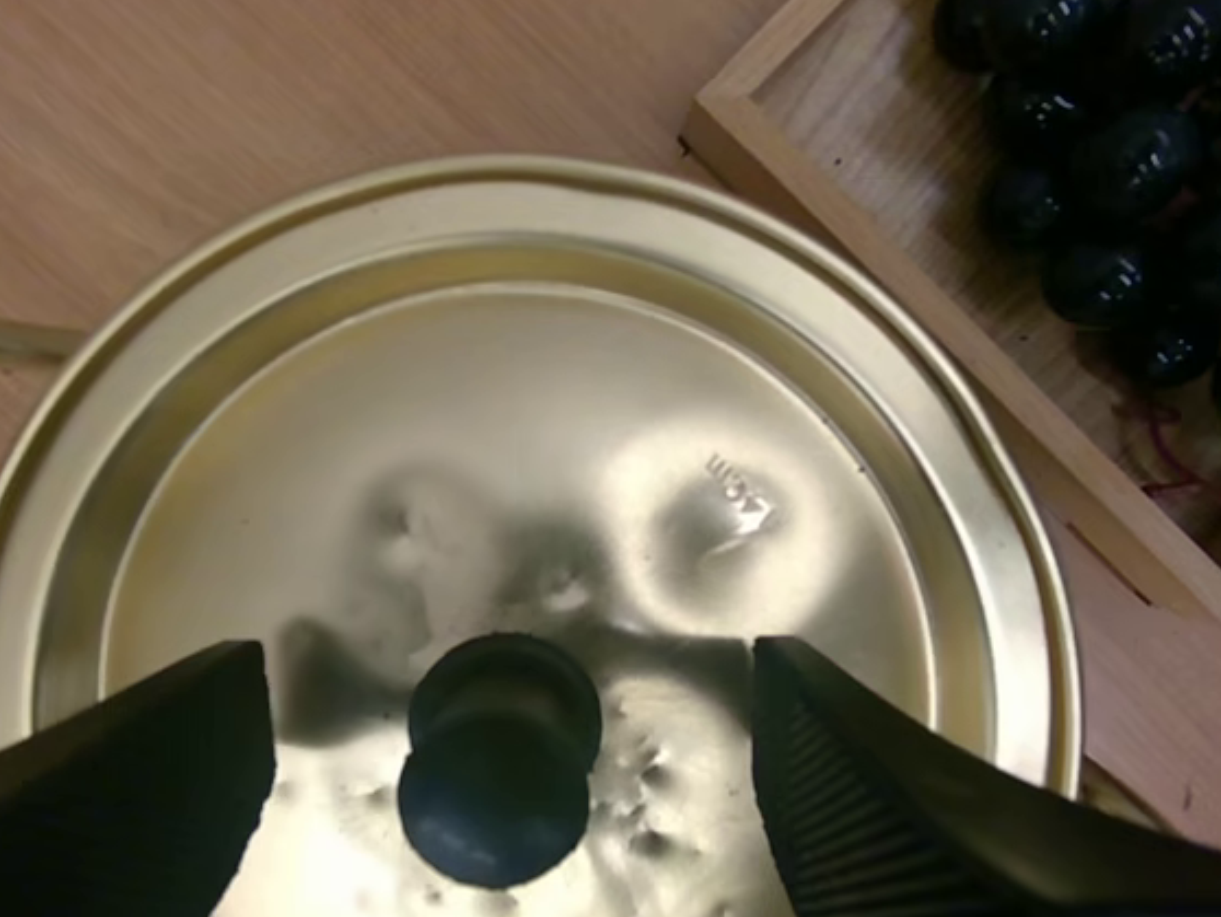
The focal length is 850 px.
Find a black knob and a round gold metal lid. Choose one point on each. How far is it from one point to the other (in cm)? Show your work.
Black knob: pixel (504, 714), depth ≈ 10.4 cm
Round gold metal lid: pixel (572, 403), depth ≈ 12.9 cm
Difference in the image plane ≈ 4.0 cm
Depth difference = 12.9 - 10.4 = 2.5 cm
Distance = √(difference in the image plane² + depth difference²) = √(4.0² + 2.5²) = 4.7 cm
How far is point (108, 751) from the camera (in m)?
0.078
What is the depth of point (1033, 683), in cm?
12.8
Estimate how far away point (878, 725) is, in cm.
8.3
